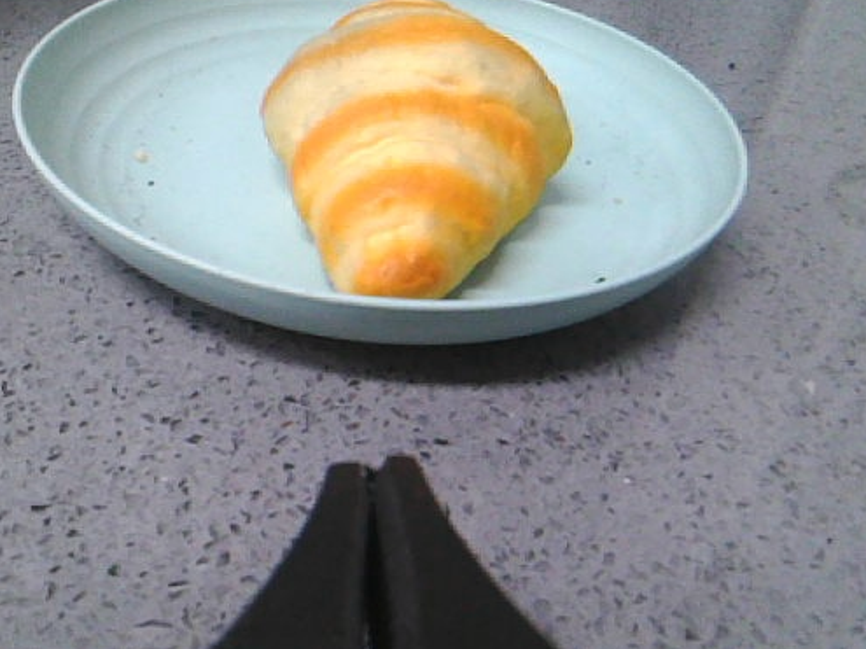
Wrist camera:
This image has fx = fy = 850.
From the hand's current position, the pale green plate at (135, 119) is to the left.
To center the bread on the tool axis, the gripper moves 1 cm right and 3 cm up.
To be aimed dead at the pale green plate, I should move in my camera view up.
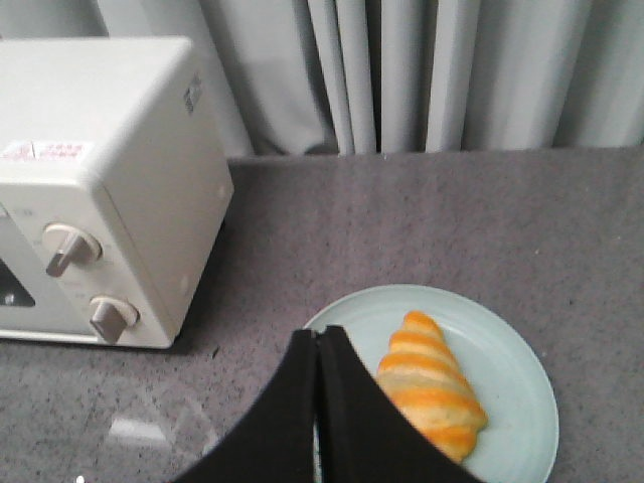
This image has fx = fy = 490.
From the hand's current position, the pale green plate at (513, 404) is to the right.
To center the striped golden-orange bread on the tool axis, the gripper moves 7 cm right and 15 cm down.
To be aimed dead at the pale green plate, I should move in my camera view down.
